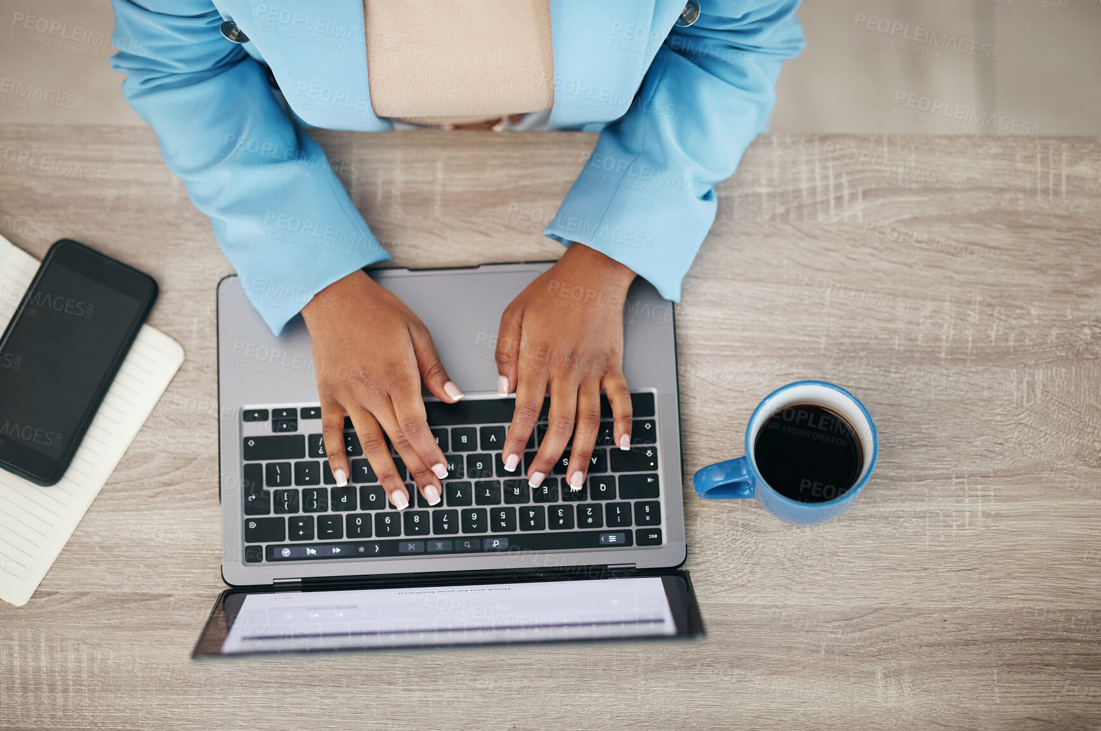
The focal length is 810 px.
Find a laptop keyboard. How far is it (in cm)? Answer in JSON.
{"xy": [469, 488], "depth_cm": 53.6}
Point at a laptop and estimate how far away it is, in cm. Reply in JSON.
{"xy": [480, 513], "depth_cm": 53.2}
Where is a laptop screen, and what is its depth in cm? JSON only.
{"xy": [447, 614], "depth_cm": 49.7}
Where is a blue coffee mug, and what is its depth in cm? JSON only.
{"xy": [750, 476], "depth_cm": 48.4}
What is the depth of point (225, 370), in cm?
55.0
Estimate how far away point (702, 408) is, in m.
0.554
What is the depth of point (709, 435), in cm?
55.0
